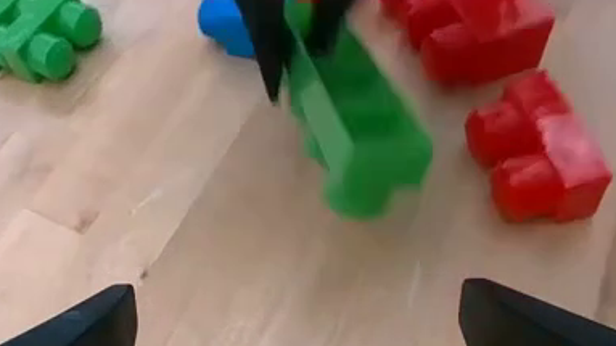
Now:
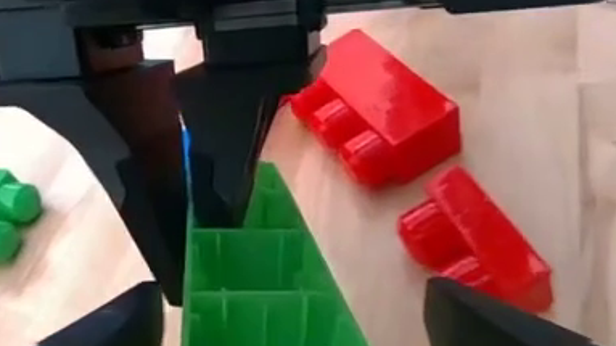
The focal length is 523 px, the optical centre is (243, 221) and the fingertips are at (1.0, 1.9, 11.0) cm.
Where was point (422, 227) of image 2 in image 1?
[493, 120]
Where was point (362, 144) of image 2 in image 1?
[449, 35]
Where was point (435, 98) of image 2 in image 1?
[533, 7]
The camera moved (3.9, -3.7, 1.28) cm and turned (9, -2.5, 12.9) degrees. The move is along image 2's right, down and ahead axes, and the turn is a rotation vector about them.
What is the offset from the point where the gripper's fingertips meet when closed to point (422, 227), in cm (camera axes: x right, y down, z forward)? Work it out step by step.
In image 1: (493, 120)
Lens distortion: small
Corrected for the turn = (493, 120) rotated by (-9, 2.5, -12.9) degrees = (495, 146)
Parallax in y = 146 - 227 = -81 px
Pixels from centre = 146 - 221 = -75 px
Depth = (focal length * move down - pixels from centre * move ahead) / parallax = (523 * (-3.7) - (-75) * 1.28) / (-81) = (-1935.1 - (-96)) / (-81) = -1839.1 / (-81) = 22.7 cm
Right of the camera = (x - centre x) * depth / focal length = (422 - 243) * 22.7 / 523 = 7.8 cm
Down from the camera = (y - centre y) * depth / focal length = (227 - 221) * 22.7 / 523 = 0.3 cm
Offset = (right, down, depth) - fingertips = (7.8, 0.3, 22.7) - (1.0, 1.9, 11.0) = (6.8, -1.6, 11.7) cm
Would closing now pinch that exact spot? no
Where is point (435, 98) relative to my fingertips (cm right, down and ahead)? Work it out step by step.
In image 1: (533, 7)
Lens distortion: small
Corrected for the turn = (533, 7) rotated by (-9, 2.5, -12.9) degrees = (500, 35)
Parallax in x = 500 - 435 = 65 px
Pixels from centre = 500 - 243 = 257 px
Depth = (focal length * move right - pixels from centre * move ahead) / parallax = (523 * 3.9 - 257 * 1.28) / 65 = (2039.7 - 328.96) / 65 = 1710.74 / 65 = 26.3 cm
Right of the camera = (x - centre x) * depth / focal length = (435 - 243) * 26.3 / 523 = 9.7 cm
Down from the camera = (y - centre y) * depth / focal length = (98 - 221) * 26.3 / 523 = -6.2 cm
Offset = (right, down, depth) - fingertips = (9.7, -6.2, 26.3) - (1.0, 1.9, 11.0) = (8.7, -8.1, 15.3) cm
Would closing now pinch that exact spot? no
